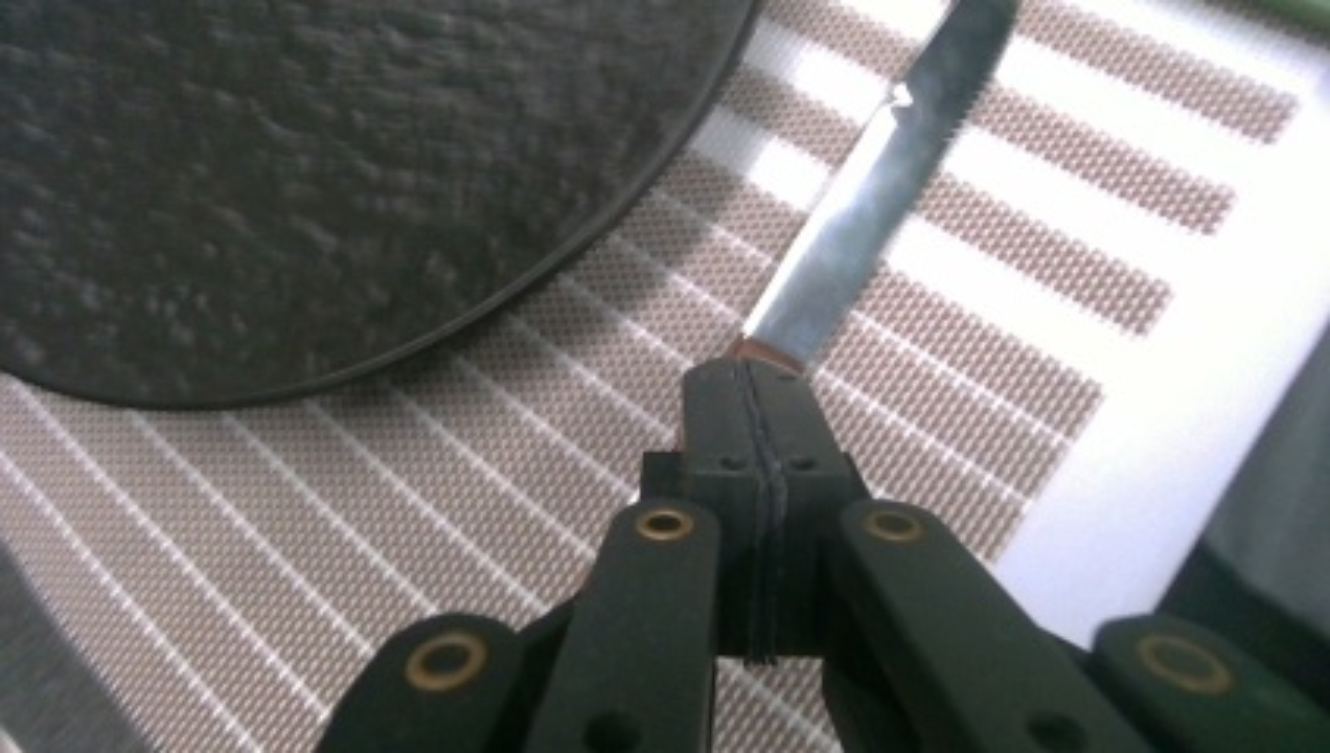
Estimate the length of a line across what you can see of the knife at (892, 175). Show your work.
Physical size ≈ 1.6 cm
Edges: (851, 150), (921, 192)
Apparent size = √((921 - 851)² + (192 - 150)²) = 82 px
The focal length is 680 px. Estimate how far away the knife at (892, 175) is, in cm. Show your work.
Distance from the camera = focal length × physical size / apparent size = 680 × 1.6 / 82 = 13.3 cm
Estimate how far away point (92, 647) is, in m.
0.13
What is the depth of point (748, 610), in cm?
7.8
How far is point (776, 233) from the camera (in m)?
0.13
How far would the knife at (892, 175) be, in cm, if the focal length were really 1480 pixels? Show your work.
Distance from the camera = focal length × physical size / apparent size = 1480 × 1.6 / 82 = 28.9 cm
